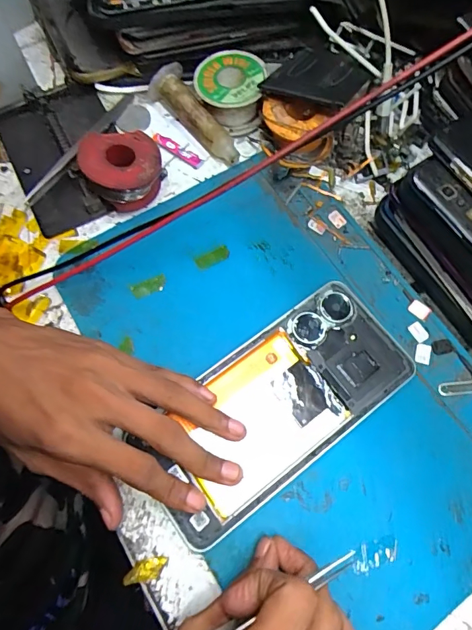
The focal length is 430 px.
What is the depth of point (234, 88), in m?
0.314
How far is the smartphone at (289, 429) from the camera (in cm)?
25.5
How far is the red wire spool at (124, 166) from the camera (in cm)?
29.7
